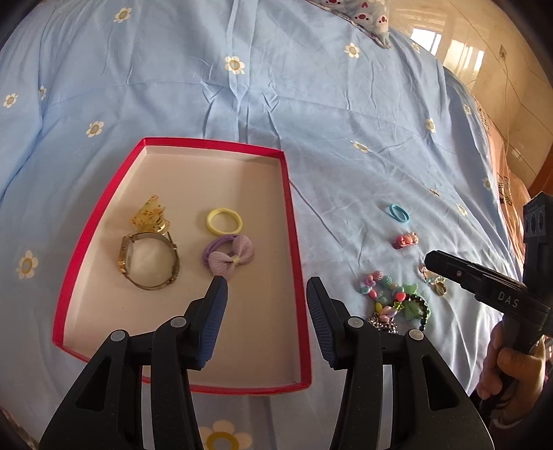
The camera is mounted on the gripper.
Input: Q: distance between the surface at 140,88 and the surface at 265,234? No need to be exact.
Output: 408 millimetres.
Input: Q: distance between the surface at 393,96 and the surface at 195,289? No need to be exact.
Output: 647 millimetres.
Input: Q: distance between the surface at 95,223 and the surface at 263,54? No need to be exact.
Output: 453 millimetres.
